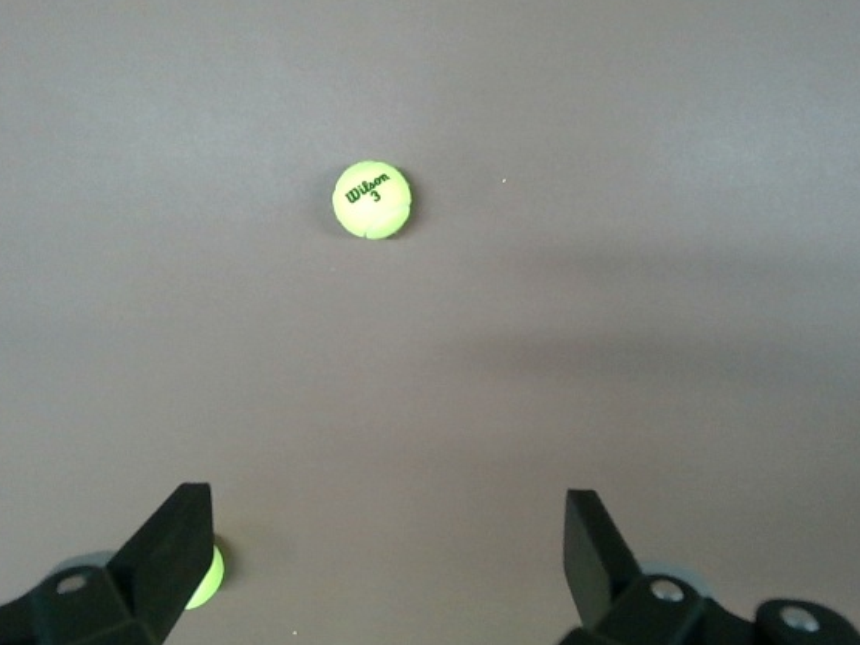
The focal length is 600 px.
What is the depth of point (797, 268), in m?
0.570
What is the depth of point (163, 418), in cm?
60.4
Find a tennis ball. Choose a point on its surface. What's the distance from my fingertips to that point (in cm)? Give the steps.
Where the fingertips would meet: at (389, 522), depth: about 16.4 cm
Tennis ball: at (371, 195), depth: about 50.3 cm
Forward = object depth - fingertip depth = 50.3 - 16.4 = 33.9 cm
Right of the fingertips: about -3.6 cm
Down from the fingertips: about -14.6 cm
Straight-line distance = sqrt(forward^2 + right^2 + down^2) = sqrt(33.9^2 + (-3.6)^2 + (-14.6)^2) = 37.1 cm
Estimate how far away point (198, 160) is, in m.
0.562
